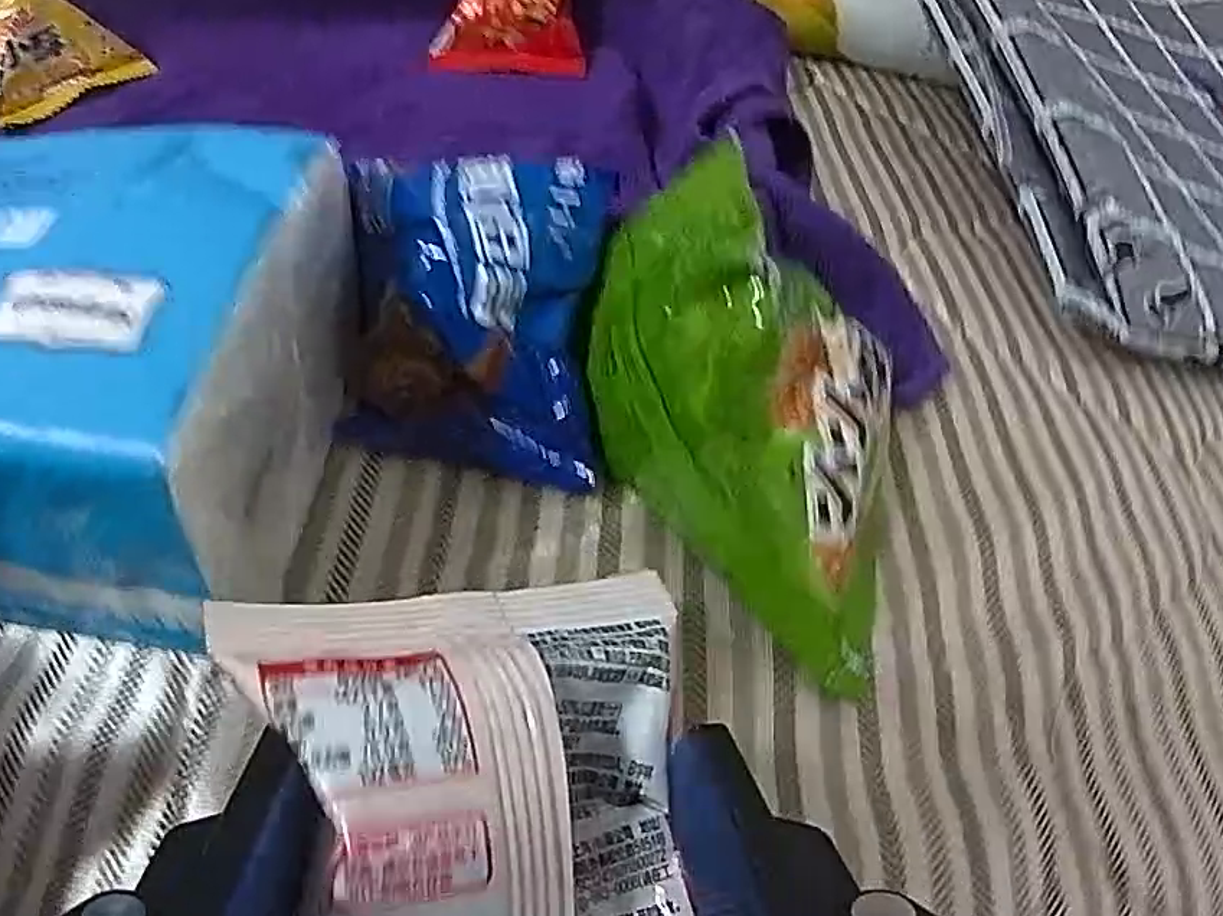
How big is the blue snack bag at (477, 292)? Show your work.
Physical size: about 5.9 cm
Endpoints: (471, 465), (482, 158)
Apparent size = sqrt((482 - 471)^2 + (465 - 158)^2) = 307 px
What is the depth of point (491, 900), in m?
0.102
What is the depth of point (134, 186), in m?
0.131
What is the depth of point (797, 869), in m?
0.084
